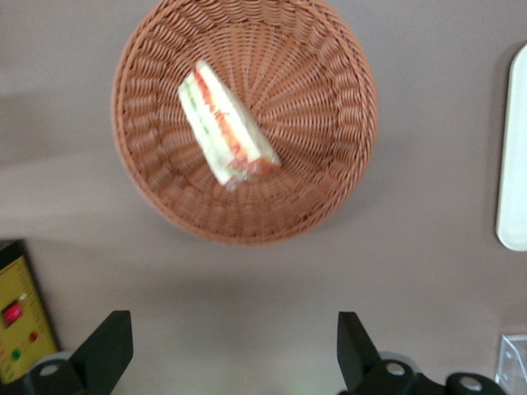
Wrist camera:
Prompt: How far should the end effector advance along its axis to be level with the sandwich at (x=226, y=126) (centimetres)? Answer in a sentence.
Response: The gripper's remaining advance to be level with the sandwich at (x=226, y=126) is 19.7 centimetres.

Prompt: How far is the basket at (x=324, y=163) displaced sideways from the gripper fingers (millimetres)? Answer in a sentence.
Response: The left-right offset of the basket at (x=324, y=163) with respect to the end effector is 89 millimetres to the right.

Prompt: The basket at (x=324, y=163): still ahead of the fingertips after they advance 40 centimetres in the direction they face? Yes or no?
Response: No

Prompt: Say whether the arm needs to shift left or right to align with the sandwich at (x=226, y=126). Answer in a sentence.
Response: The side of the gripper that the sandwich at (x=226, y=126) is on is the left.

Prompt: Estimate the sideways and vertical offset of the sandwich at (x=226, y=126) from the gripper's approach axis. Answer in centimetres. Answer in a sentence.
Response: The in-plane displacement from the gripper axis to the sandwich at (x=226, y=126) amounts to 2.3 centimetres to the left and 9.7 centimetres up.

